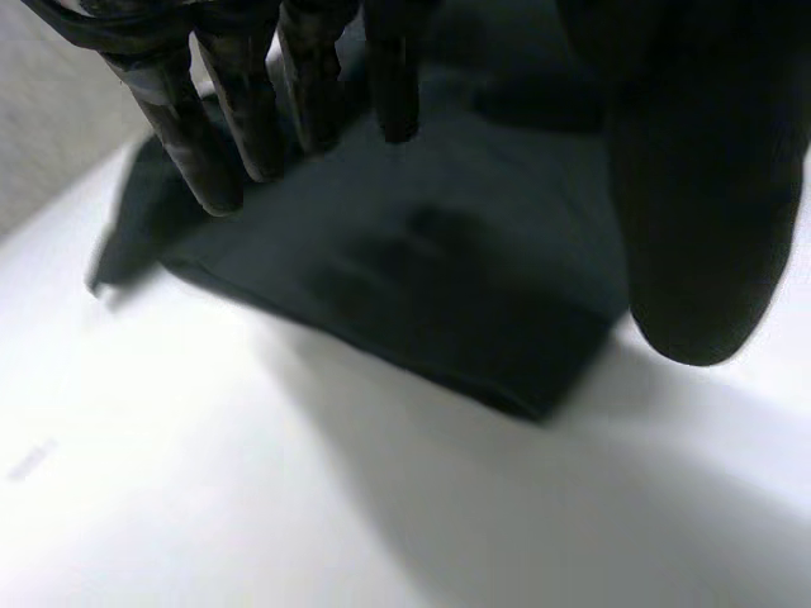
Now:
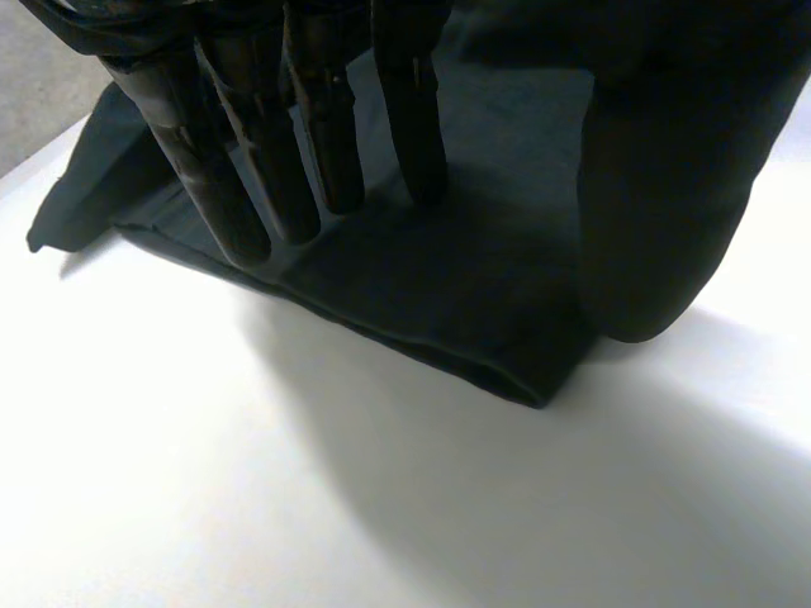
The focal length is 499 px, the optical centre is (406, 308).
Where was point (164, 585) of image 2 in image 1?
[226, 582]
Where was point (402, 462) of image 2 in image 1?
[427, 476]
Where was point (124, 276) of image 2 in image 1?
[172, 308]
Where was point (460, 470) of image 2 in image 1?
[478, 482]
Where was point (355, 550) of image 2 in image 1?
[390, 550]
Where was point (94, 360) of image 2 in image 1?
[149, 385]
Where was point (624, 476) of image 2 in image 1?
[616, 486]
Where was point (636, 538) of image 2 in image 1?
[626, 538]
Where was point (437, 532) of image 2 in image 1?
[459, 535]
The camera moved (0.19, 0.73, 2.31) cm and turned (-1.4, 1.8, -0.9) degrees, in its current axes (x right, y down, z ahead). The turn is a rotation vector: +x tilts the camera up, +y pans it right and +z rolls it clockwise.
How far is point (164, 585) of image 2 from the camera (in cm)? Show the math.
Same point in image 1: (226, 582)
Lens distortion: small
With the camera's turn undone = (226, 582) rotated by (1.4, -1.8, 0.9) degrees = (206, 567)
Shift in x = 206 - 164 = 42 px
Pixels from centre = 206 - 406 = -200 px
Depth = (focal length * move right - pixels from centre * move ahead) / shift = (499 * 0.19 - (-200) * 2.31) / 42 = (94.81 - (-462)) / 42 = 556.81 / 42 = 13.3 cm
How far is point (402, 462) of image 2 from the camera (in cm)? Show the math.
Same point in image 1: (427, 476)
Lens distortion: small
With the camera's turn undone = (427, 476) rotated by (1.4, -1.8, 0.9) degrees = (409, 463)
Shift in x = 409 - 402 = 7 px, too small to triangulate
Estimated depth: about 12.9 cm
